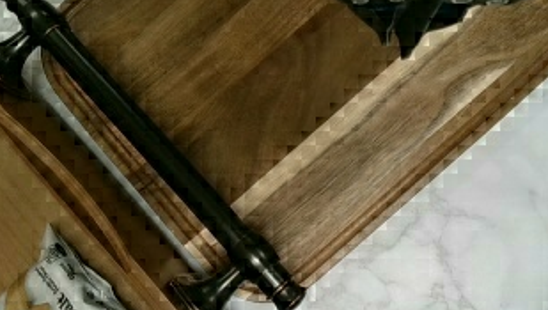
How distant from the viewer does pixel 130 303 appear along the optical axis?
15.88 inches

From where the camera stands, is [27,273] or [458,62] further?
[458,62]

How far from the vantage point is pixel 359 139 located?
0.441 m

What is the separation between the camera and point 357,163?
43.9 centimetres

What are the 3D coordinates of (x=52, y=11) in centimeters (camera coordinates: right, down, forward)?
(-15.9, -10.3, 39.6)

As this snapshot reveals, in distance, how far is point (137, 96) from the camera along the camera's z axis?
45.9 centimetres

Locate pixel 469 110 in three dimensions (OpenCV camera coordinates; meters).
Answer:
(0.157, -0.036, 0.436)

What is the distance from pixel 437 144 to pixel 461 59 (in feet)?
0.238

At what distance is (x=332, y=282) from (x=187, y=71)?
0.690 ft

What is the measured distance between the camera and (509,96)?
433 mm

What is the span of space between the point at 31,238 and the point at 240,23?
239 mm

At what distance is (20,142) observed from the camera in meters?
0.363

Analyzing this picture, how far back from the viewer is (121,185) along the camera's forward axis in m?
0.451

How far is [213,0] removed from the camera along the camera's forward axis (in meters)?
0.462

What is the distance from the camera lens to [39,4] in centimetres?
39.4

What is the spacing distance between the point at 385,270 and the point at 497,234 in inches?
3.63

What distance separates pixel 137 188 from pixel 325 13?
8.34 inches

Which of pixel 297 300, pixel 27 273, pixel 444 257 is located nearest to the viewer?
pixel 297 300

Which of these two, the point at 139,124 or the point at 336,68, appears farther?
the point at 336,68

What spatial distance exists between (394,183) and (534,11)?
0.591 feet

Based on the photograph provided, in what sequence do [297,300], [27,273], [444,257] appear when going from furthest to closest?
1. [444,257]
2. [27,273]
3. [297,300]

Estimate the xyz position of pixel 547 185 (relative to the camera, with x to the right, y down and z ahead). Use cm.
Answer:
(21.7, 2.4, 43.1)
